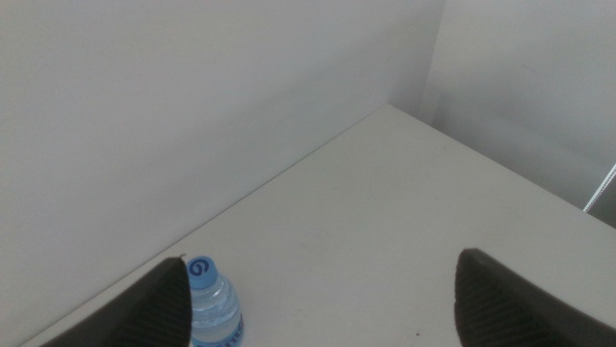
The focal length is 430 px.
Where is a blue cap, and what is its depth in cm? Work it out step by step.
Position in the image: (199, 266)
Endpoints: (199, 256), (205, 288)
Apparent size = √((205 - 199)² + (288 - 256)²) = 33 px
Real size ≈ 3.3 cm
Distance from the camera = focal length · real size / apparent size = 430 · 3.3 / 33 = 43.0 cm
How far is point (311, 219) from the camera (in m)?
0.71
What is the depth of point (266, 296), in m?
0.62
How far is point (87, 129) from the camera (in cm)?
47.0
